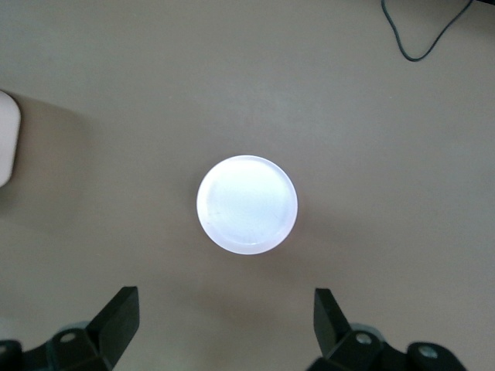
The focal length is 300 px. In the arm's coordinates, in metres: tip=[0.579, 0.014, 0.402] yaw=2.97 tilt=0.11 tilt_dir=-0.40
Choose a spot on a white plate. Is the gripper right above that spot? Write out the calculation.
White plate: at (246, 205)
Going straight down, the gripper lands at: (265, 199)
Gap right in the image ≈ -0.037 m
Gap up in the image ≈ -0.011 m
Image right, in the arm's axes = (cos(yaw), sin(yaw)) = (cos(2.97), sin(2.97)) = (-0.985, 0.171)
Image up, in the arm's axes = (-sin(yaw), cos(yaw)) = (-0.171, -0.985)
Move = gap right × image right + gap up × image up = -0.037 × (-0.985, 0.171) + (-0.011) × (-0.171, -0.985) = (0.038, 0.005) m
Goal = tip + move = (0.579, 0.014) + (0.038, 0.005) = (0.617, 0.019) m
Distance to move = √(0.038² + 0.005²) = 0.038 m
Lined up (within 0.02 m)? 0.038 ≥ 0.02, so no
